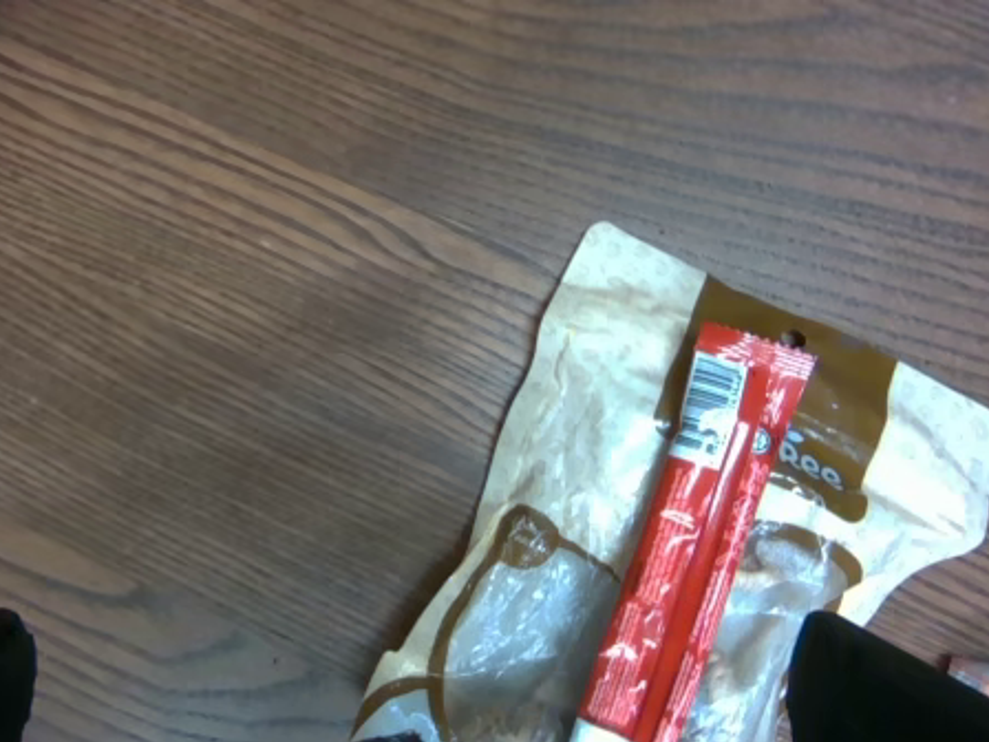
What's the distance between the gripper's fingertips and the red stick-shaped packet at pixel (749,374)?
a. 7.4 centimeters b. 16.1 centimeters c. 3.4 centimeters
b. 16.1 centimeters
